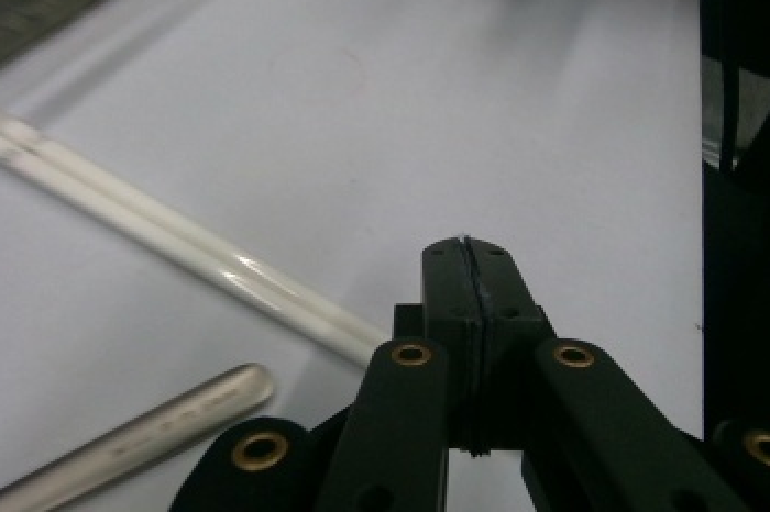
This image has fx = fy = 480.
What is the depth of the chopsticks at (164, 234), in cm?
14.9
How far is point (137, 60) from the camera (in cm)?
18.9
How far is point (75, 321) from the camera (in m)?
0.131
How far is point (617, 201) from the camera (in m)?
0.190
